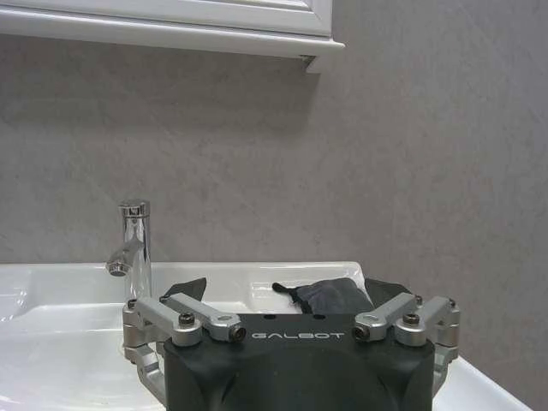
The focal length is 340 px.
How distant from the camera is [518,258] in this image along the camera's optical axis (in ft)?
2.159

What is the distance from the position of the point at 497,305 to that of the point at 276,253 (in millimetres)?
460

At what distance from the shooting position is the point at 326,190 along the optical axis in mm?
611

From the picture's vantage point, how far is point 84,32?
17.59 inches

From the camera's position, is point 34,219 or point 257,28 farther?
point 34,219

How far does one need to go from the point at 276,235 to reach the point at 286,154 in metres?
0.148

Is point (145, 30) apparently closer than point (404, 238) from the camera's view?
Yes

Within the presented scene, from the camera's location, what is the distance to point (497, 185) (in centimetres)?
64.0

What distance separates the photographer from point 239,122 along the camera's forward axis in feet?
1.905

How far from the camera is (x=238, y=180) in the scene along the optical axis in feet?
1.943

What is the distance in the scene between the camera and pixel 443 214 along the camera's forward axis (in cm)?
63.6

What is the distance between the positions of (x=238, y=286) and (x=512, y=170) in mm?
567

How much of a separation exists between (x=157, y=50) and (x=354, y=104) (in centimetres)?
34.9

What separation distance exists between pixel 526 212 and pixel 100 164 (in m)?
0.809

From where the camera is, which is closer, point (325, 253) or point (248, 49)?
point (248, 49)

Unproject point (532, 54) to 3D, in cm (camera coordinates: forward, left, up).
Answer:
(62.4, -49.2, 28.8)

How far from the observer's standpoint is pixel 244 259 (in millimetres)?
609

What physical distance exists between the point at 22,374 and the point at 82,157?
341mm

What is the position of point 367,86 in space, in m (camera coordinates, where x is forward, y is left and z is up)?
(0.597, -0.175, 0.216)

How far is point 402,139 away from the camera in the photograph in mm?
614

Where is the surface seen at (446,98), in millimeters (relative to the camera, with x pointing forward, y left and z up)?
(614, -326, 201)
